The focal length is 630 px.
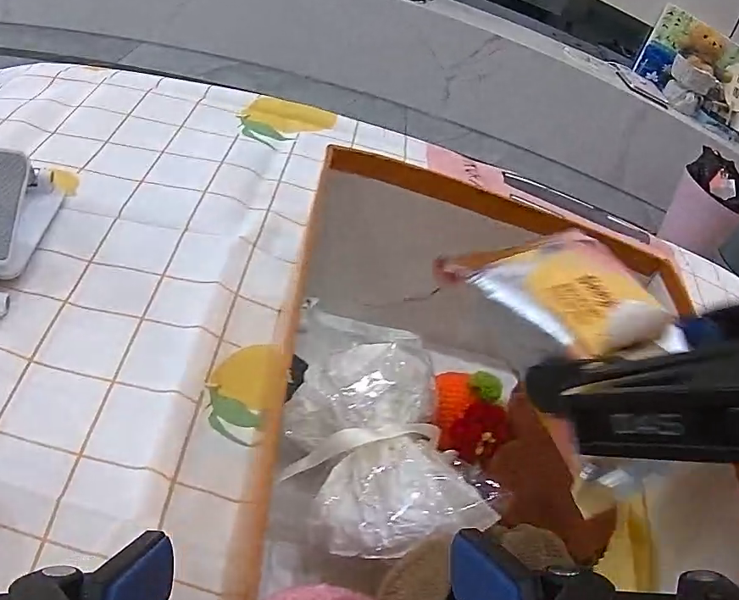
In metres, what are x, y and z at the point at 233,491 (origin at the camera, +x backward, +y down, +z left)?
(-0.282, 0.088, 0.063)

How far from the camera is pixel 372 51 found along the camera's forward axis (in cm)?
162.8

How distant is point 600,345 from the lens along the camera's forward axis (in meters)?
0.210

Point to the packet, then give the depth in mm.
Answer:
(568, 297), 230 mm

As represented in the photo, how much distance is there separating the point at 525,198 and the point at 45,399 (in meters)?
0.451

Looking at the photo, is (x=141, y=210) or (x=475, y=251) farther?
(x=141, y=210)

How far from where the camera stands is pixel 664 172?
1759 millimetres

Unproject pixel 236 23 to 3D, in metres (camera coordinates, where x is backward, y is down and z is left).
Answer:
(-1.591, -0.763, 0.342)

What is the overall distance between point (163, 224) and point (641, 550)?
1.145 feet

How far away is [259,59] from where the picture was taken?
166.0 centimetres

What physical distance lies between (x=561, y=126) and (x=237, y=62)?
2.996ft

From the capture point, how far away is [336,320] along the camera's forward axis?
38.3 cm

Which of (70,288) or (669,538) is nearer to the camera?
(669,538)

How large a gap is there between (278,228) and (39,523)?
0.863 feet

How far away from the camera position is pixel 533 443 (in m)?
0.312

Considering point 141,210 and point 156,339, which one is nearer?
point 156,339

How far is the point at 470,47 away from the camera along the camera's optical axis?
5.249 ft

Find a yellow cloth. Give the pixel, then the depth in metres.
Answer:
(636,547), 0.278 metres

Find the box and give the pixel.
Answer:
(305,286)

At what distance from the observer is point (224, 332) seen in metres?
0.353

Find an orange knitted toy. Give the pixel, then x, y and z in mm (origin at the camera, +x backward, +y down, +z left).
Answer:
(466,398), at (-315, 49, -49)
